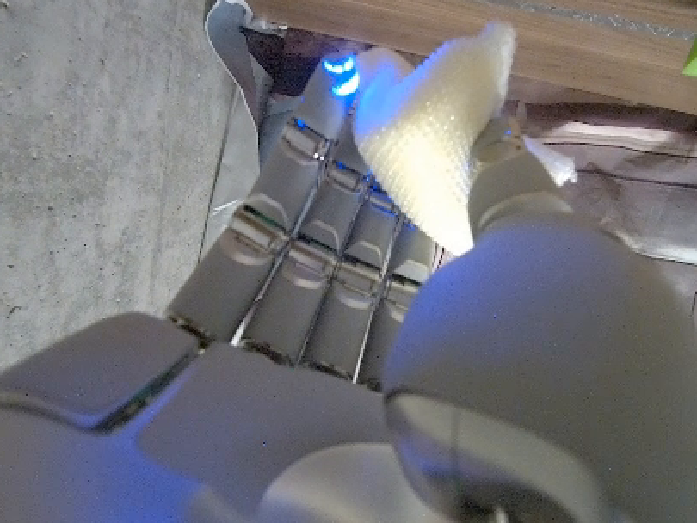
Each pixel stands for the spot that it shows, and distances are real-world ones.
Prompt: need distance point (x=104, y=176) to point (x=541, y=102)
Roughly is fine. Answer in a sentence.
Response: A string stretched from point (x=104, y=176) to point (x=541, y=102) would measure 658 millimeters.

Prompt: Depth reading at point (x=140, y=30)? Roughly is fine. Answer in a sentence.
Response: Point (x=140, y=30) lies at roughly 488 millimeters from the camera.

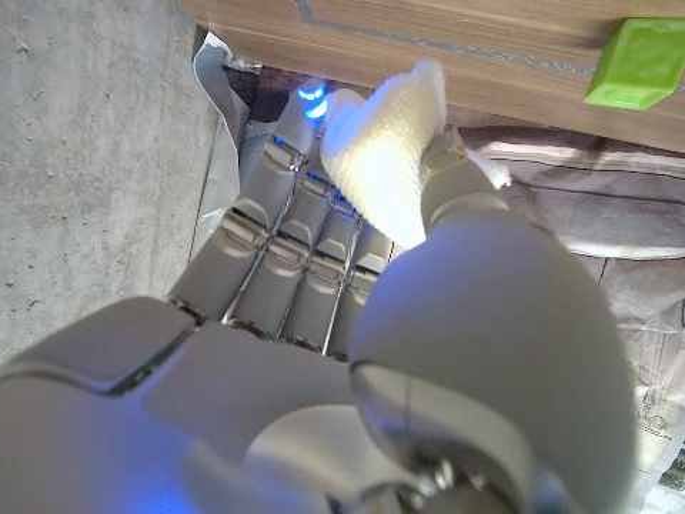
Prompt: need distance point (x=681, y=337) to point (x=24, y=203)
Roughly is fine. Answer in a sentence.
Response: A string stretched from point (x=681, y=337) to point (x=24, y=203) would measure 1189 millimeters.

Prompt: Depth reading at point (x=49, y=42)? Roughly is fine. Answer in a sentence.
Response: Point (x=49, y=42) lies at roughly 335 millimeters from the camera.

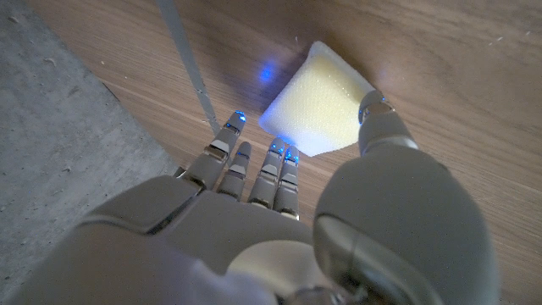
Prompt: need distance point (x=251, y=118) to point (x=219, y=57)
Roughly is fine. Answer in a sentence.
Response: A string stretched from point (x=251, y=118) to point (x=219, y=57) would measure 74 millimeters.

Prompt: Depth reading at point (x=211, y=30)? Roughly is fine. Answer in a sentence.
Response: Point (x=211, y=30) lies at roughly 152 millimeters from the camera.

